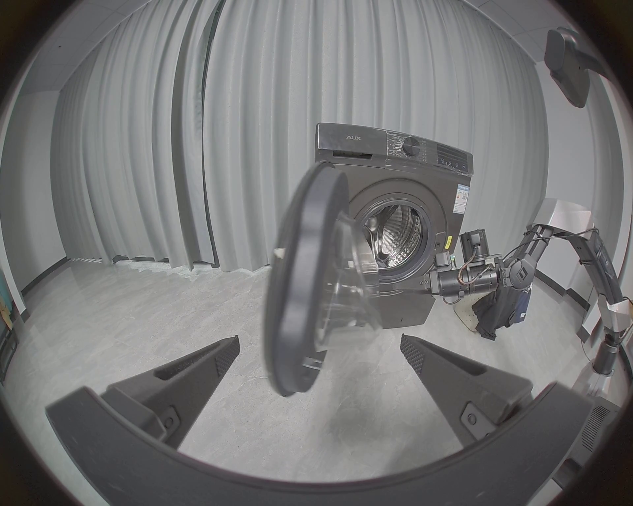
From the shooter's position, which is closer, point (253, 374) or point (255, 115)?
point (253, 374)

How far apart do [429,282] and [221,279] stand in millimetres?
1259

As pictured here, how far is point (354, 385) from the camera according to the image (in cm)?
53.4

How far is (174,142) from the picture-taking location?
762 mm

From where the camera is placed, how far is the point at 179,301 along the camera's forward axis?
0.883 metres

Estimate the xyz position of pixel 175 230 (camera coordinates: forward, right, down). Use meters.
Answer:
(1.038, -1.023, -0.163)

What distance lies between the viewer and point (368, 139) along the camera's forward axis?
44.4cm

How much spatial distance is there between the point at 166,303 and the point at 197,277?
323 mm

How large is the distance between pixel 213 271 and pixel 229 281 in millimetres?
238

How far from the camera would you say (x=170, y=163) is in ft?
2.625

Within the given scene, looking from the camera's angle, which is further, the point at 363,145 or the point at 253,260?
the point at 253,260

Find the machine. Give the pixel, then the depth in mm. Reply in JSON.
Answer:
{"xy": [396, 224], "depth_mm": 785}

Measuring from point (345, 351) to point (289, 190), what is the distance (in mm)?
964

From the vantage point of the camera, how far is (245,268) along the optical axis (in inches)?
49.57

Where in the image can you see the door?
[303,276]

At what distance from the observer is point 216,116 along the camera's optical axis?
2.560 ft

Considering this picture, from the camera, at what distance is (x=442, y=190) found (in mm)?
502

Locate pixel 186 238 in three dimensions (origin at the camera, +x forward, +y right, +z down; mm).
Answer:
(1073, -948, -100)

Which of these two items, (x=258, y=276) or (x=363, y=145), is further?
(x=258, y=276)
